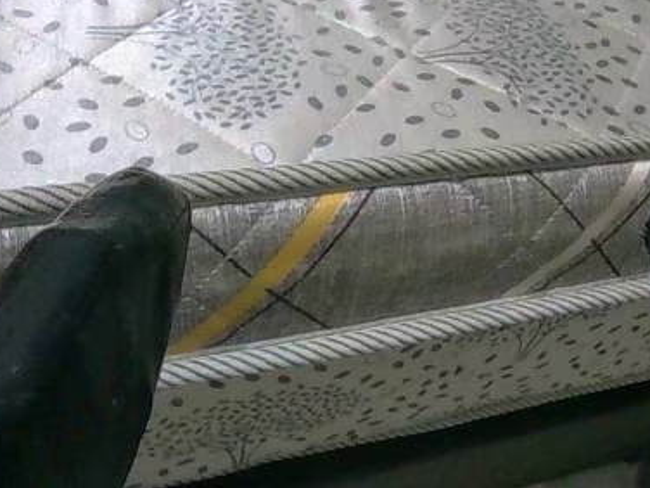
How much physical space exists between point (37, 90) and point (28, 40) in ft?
0.103

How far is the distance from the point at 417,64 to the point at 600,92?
0.303 ft

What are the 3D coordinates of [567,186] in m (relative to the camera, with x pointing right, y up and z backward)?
(0.105, 0.025, -0.299)

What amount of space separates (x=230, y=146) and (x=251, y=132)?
12mm

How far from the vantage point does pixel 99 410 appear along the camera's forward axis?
7.2 cm

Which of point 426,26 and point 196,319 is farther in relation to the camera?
point 426,26

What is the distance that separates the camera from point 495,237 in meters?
0.297

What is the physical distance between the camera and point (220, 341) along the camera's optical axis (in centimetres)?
28.3

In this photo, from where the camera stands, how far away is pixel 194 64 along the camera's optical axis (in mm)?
298

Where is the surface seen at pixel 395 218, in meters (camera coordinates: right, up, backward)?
(0.028, 0.010, -0.278)

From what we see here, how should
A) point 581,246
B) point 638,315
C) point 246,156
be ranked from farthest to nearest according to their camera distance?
point 638,315, point 581,246, point 246,156

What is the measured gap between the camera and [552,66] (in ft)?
1.109

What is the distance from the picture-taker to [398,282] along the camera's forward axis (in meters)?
0.292

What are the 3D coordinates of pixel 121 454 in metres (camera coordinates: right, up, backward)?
(-0.022, -0.023, -0.080)

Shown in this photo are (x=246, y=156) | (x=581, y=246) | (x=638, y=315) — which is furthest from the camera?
(x=638, y=315)

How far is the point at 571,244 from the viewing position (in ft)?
1.020

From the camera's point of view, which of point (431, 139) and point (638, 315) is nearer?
point (431, 139)

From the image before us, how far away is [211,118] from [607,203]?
0.577 feet

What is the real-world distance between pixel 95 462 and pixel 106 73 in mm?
242

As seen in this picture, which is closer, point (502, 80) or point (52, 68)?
point (52, 68)

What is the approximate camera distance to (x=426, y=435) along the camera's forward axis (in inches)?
17.45

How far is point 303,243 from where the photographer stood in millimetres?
269

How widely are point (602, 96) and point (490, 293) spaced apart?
11.3cm
